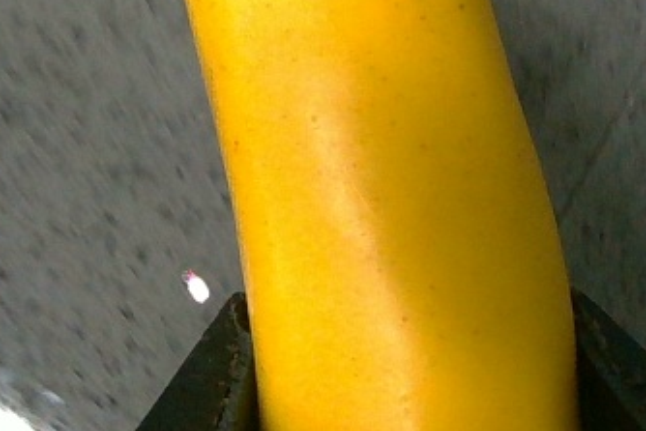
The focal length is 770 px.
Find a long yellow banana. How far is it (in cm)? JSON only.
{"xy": [409, 290], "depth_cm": 7.3}
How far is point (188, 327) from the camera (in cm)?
14.3
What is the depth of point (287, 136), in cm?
7.8
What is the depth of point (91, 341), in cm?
14.3
